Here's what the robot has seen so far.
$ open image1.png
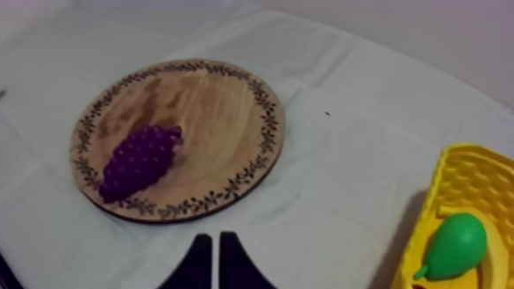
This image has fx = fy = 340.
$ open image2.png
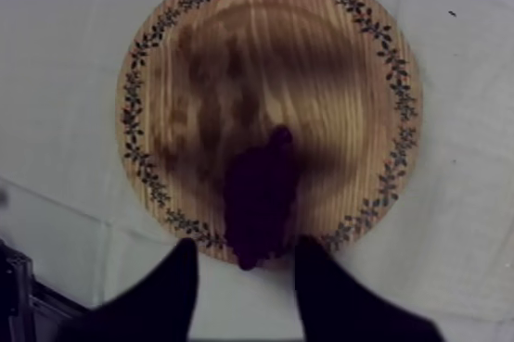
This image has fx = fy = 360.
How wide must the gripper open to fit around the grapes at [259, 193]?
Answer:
about 2.5 in
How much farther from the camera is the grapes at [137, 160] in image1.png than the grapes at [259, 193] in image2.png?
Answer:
3.2 in
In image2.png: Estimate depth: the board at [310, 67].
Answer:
about 12.9 in
